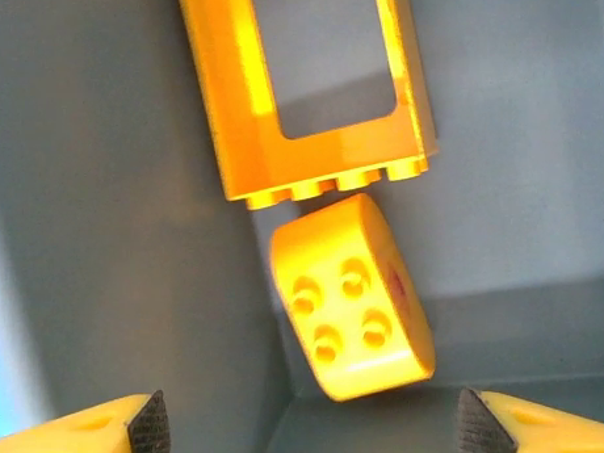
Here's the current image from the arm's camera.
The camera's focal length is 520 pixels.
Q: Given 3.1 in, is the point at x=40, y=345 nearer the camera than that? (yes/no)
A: no
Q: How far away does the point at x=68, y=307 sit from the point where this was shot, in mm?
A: 109 mm
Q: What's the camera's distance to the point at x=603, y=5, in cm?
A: 15.4 cm
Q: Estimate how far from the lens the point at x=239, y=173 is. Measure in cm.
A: 17.5 cm
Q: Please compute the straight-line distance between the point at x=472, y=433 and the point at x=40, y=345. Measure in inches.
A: 3.2 in
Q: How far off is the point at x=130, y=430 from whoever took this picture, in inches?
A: 3.0 in
